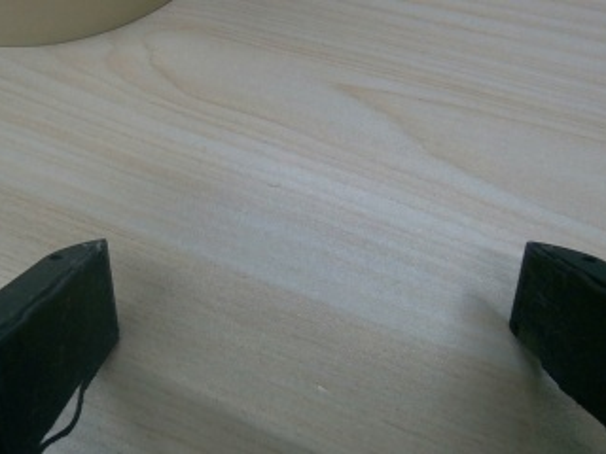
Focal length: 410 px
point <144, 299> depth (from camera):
9.7 cm
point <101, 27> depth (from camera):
13.7 cm
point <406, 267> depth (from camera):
10.5 cm
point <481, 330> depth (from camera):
9.9 cm
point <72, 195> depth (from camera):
10.9 cm
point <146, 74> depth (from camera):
13.1 cm
